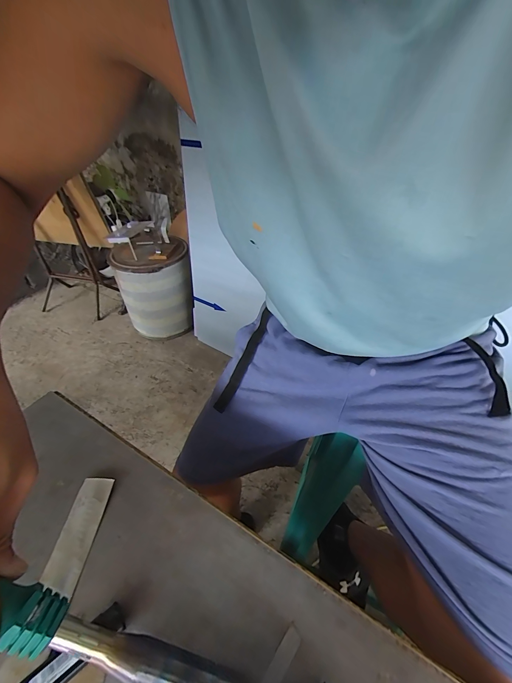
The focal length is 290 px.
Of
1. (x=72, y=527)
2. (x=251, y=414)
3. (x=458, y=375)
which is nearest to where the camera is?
(x=72, y=527)

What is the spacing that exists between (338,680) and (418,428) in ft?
0.797

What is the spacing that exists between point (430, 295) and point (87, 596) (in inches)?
16.24

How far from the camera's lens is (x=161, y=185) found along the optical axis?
7.048ft

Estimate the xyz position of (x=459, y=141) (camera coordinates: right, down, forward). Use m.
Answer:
(0.111, -0.109, 0.160)

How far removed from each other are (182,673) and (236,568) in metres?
0.098

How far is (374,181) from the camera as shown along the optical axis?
7.25 inches

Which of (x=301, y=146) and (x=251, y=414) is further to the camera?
(x=251, y=414)

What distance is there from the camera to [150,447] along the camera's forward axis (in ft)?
4.044

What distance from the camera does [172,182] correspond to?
6.847 ft

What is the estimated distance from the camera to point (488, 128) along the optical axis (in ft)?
0.496

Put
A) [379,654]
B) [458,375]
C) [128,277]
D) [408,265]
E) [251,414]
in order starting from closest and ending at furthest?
1. [408,265]
2. [379,654]
3. [458,375]
4. [251,414]
5. [128,277]

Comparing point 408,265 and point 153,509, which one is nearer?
point 408,265

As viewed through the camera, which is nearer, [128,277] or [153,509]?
[153,509]

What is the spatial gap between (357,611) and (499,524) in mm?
163

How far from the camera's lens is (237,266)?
146.7 cm

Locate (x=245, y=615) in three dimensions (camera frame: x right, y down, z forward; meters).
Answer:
(-0.010, 0.247, 0.264)

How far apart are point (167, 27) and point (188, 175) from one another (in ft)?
3.938

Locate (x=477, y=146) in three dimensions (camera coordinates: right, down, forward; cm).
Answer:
(11.9, -10.5, 15.8)

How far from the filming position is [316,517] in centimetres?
61.8

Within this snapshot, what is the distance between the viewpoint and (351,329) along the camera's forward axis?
342 mm

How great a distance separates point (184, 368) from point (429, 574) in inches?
54.51

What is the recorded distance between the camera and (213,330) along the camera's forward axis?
1.586 metres
